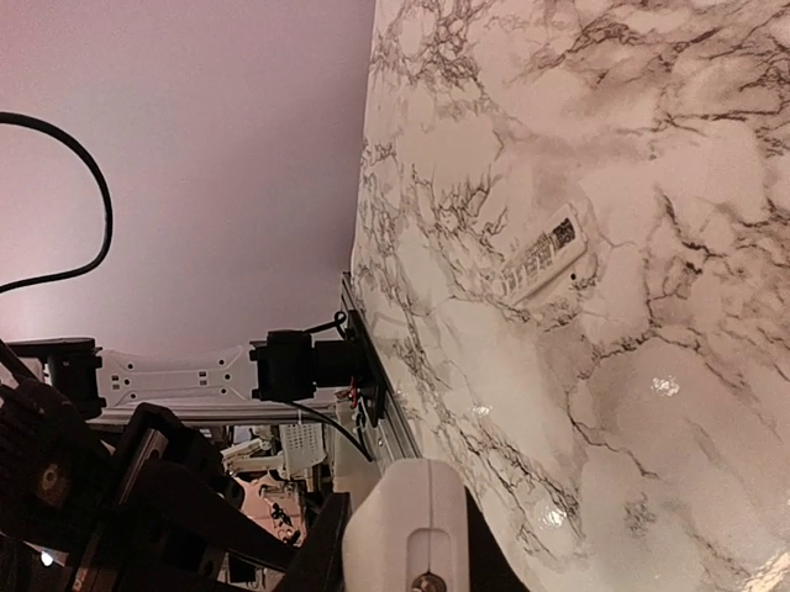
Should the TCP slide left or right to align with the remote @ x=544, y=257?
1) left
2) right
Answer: 2
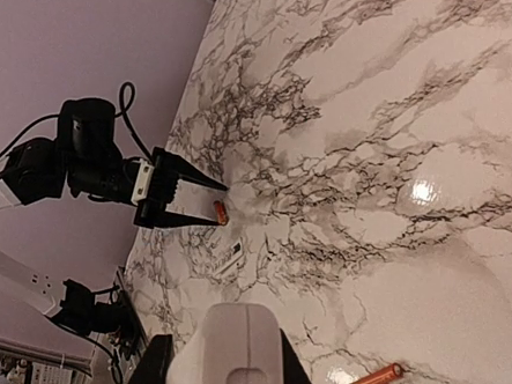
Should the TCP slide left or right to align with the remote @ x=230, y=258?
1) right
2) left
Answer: 1
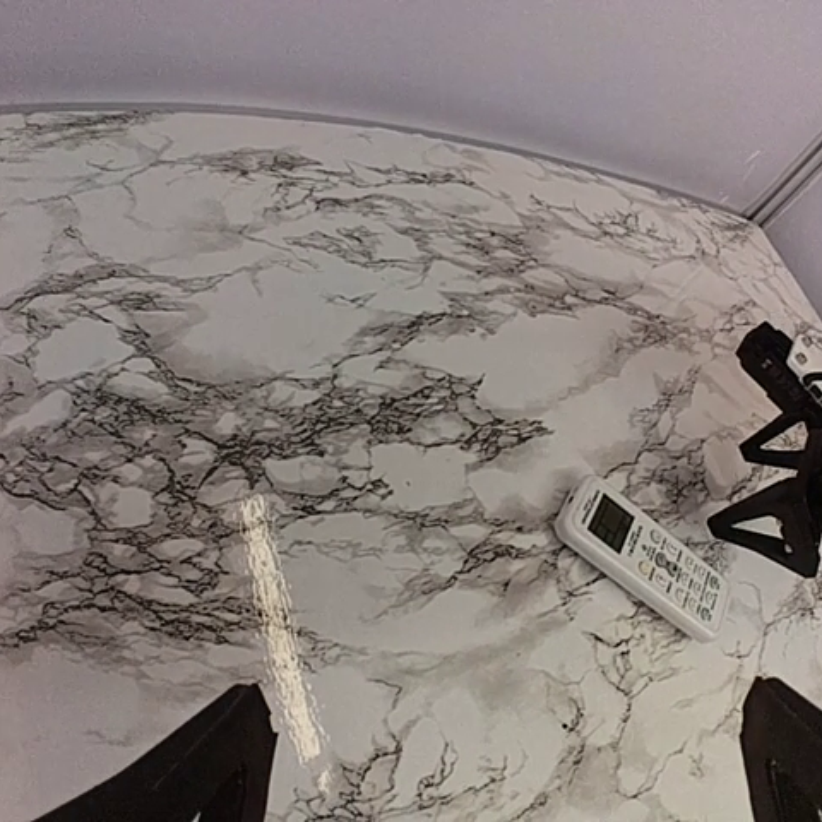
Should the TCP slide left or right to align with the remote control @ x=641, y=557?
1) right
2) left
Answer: 1
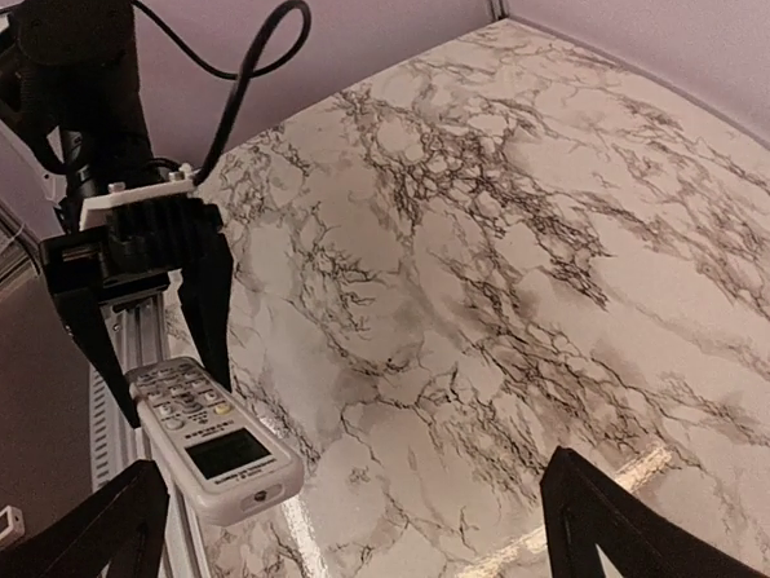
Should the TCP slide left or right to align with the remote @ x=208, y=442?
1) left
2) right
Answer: 1
